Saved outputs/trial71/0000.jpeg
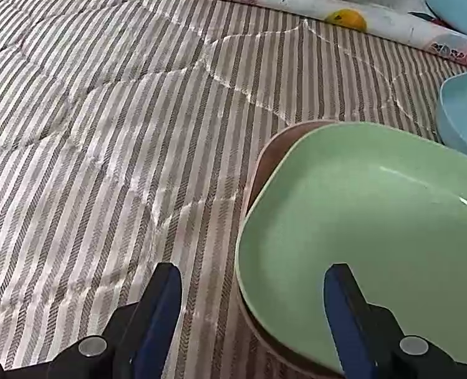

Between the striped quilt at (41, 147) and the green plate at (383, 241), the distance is 203 mm.
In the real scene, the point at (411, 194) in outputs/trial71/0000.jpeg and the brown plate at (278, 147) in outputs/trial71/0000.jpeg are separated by 81 mm, point to point.
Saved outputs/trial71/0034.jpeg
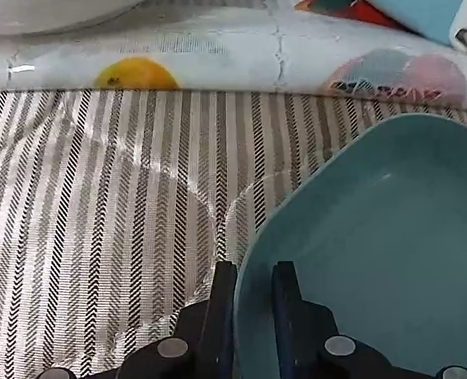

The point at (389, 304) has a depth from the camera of 134 mm.
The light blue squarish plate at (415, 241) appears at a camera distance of 144 mm.
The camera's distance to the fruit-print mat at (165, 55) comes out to 154 mm.
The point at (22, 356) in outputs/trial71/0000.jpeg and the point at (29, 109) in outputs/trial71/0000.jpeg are 155 mm apart.
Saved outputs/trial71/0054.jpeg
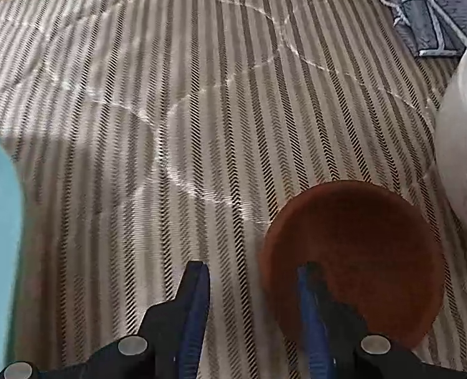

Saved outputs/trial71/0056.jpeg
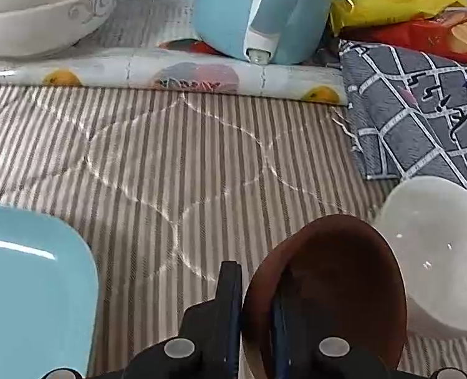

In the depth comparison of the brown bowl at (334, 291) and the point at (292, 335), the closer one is the point at (292, 335).
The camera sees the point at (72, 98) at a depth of 322 mm.
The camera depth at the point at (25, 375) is 183 mm.
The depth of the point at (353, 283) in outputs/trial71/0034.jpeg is 136 mm.
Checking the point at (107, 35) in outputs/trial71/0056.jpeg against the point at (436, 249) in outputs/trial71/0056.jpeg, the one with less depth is the point at (436, 249) in outputs/trial71/0056.jpeg.
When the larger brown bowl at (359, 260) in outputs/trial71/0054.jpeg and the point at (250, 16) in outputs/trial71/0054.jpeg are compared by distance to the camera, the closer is the larger brown bowl at (359, 260) in outputs/trial71/0054.jpeg.
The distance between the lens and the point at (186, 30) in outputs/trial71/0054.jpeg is 220 mm.
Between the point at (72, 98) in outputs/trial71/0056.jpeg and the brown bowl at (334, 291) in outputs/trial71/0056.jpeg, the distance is 291 mm.
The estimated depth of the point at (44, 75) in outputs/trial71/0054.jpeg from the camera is 201 mm.
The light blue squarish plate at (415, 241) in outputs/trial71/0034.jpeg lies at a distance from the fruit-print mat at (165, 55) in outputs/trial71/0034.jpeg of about 130 mm.
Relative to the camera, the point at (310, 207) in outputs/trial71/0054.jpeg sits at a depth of 143 mm.
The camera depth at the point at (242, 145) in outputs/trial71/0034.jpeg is 163 mm.
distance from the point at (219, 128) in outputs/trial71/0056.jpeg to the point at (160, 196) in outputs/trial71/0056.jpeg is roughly 87 mm
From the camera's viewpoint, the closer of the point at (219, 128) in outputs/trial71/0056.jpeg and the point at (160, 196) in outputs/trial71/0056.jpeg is the point at (160, 196) in outputs/trial71/0056.jpeg.
